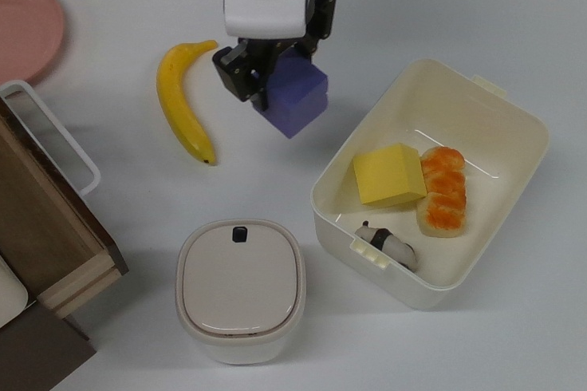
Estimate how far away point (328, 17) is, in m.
0.71
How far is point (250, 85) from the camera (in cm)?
69.8
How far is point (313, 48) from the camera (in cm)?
72.7
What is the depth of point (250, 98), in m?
0.72
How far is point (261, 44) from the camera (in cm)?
65.6
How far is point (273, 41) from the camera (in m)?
0.66
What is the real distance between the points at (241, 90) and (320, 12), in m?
0.11
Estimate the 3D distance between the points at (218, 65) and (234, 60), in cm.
2.1
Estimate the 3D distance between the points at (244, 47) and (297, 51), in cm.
10.5
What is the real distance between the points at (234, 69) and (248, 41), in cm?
2.9
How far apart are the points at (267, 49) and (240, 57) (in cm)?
2.8
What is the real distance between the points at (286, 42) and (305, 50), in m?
0.05
